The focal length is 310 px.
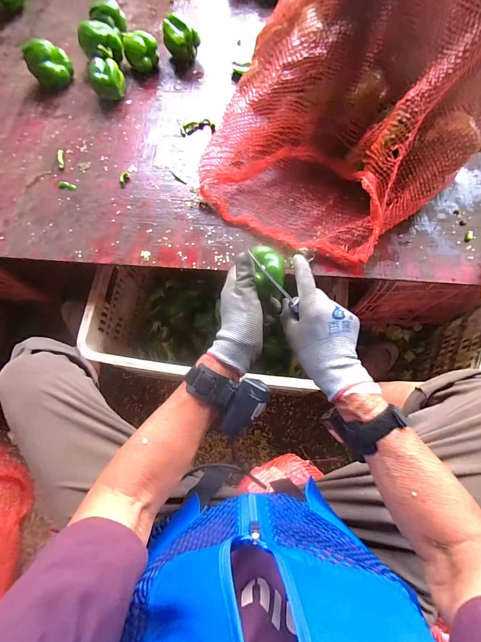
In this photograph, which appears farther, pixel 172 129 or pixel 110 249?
pixel 172 129

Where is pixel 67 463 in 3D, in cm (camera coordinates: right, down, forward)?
(-23.4, 19.3, 42.3)

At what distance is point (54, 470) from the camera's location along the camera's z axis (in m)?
0.414

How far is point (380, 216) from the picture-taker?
0.508m

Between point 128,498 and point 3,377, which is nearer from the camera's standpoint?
point 128,498

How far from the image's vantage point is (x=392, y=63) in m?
0.472

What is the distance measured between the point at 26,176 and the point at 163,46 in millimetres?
447

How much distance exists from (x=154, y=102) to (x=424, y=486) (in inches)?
33.06

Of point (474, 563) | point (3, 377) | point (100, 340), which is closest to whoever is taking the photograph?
point (474, 563)

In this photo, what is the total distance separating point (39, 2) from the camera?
798 mm

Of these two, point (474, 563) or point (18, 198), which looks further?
point (18, 198)

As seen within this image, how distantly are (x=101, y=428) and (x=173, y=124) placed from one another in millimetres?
617

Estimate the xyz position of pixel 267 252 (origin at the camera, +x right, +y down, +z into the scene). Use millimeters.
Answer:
(35, -89, 401)

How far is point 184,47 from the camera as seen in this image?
2.252 feet

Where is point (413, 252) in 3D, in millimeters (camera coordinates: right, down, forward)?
(317, -126, 572)

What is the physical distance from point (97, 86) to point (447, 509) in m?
0.915

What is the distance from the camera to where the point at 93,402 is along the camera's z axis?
0.459 m

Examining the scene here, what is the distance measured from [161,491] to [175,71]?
2.777 ft

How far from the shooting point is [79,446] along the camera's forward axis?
1.421ft

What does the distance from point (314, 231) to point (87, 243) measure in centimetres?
43.0

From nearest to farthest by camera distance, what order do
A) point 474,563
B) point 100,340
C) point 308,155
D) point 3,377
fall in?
1. point 474,563
2. point 3,377
3. point 308,155
4. point 100,340

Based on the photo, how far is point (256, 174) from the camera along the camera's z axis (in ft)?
1.997

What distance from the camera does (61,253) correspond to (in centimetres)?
58.2
